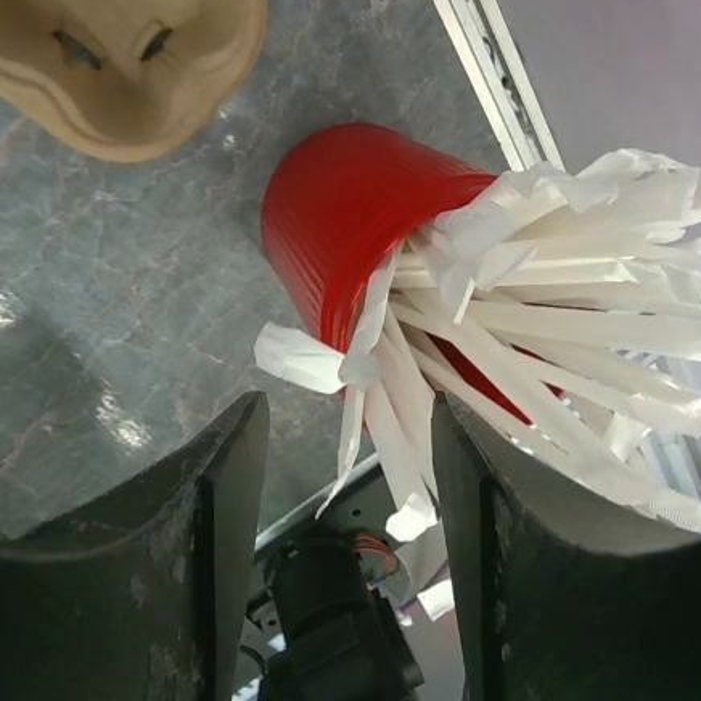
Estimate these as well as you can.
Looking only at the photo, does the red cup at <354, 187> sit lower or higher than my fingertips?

Higher.

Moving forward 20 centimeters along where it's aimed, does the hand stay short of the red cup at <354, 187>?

No.

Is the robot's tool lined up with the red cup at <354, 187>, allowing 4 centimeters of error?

Yes.

